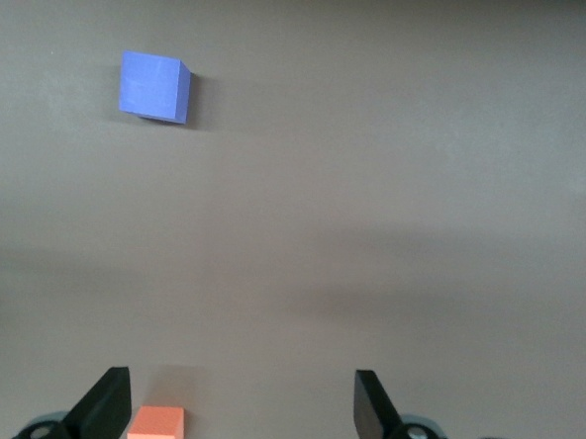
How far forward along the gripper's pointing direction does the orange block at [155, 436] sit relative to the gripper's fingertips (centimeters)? Roughly 30.0 cm.
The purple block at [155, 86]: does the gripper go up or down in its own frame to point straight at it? Up.
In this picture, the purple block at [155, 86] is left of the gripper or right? Left.
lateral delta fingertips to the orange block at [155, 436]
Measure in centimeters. Left by 13.5 cm.
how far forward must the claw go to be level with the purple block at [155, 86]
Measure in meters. Roughly 0.258 m.
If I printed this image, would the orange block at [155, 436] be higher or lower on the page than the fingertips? Lower.
